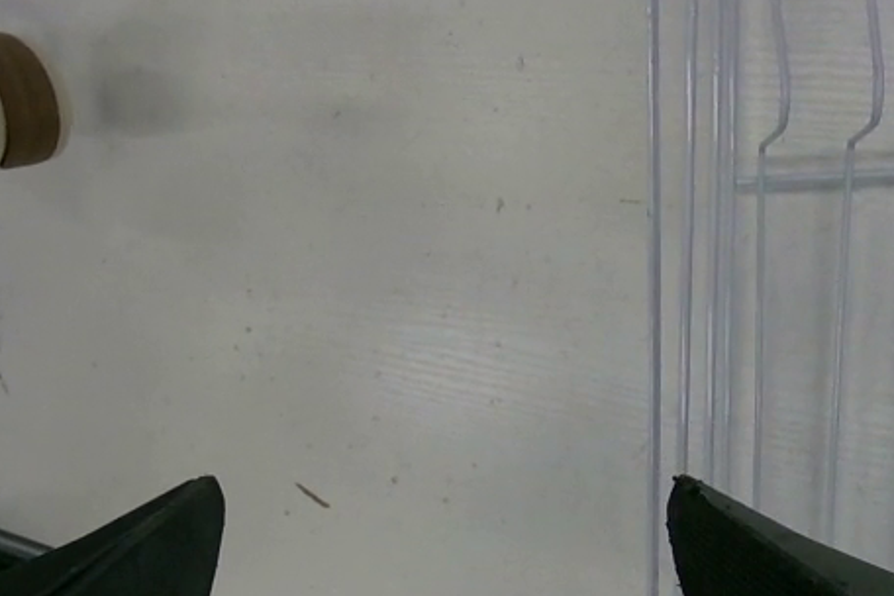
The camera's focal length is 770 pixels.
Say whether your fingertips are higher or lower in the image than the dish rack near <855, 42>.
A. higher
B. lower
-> B.
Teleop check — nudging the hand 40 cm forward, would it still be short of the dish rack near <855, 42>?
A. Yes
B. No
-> B.
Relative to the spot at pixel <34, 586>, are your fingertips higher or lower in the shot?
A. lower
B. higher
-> B.
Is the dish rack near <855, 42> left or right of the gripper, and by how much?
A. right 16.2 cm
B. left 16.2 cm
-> A.
